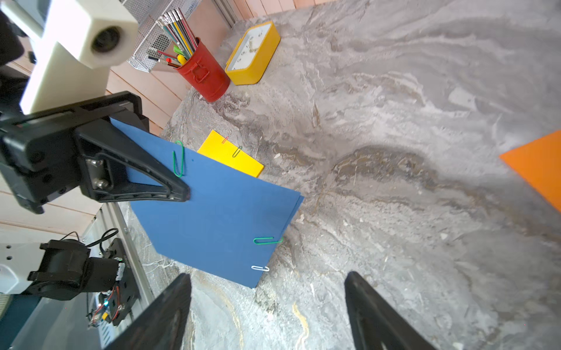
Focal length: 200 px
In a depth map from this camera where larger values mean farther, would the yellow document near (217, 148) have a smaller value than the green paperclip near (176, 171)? No
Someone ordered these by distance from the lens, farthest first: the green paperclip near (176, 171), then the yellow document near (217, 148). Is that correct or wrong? Wrong
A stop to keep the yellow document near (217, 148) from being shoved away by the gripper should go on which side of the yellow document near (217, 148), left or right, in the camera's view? Left
